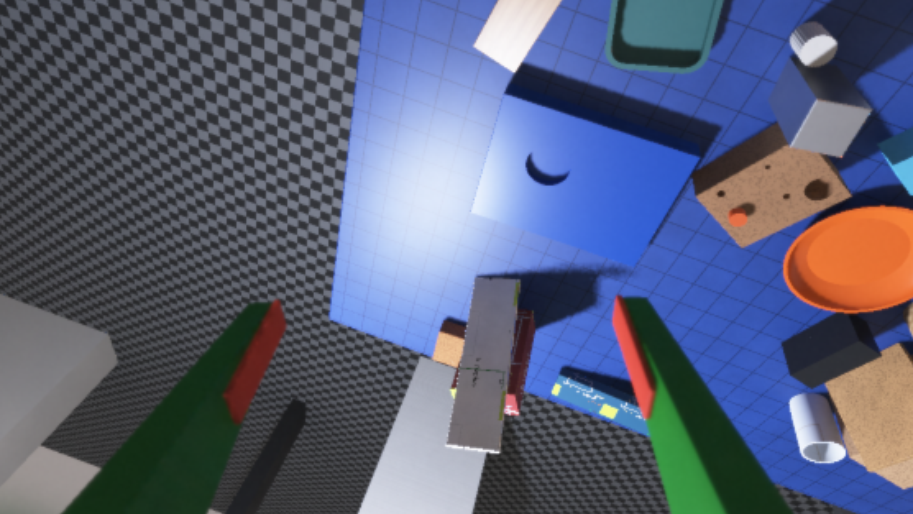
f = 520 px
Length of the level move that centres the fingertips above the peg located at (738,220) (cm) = 23.7
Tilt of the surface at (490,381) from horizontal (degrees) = 69
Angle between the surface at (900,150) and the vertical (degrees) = 0
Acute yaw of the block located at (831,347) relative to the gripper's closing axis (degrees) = 59
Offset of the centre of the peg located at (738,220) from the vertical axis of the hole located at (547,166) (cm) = 17.3
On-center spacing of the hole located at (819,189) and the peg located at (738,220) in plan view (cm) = 6.5
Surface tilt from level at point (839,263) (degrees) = 0
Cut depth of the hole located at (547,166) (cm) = 0.9
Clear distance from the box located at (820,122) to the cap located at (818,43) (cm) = 0.5
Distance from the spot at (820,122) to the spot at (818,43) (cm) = 6.2
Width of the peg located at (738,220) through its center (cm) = 1.5
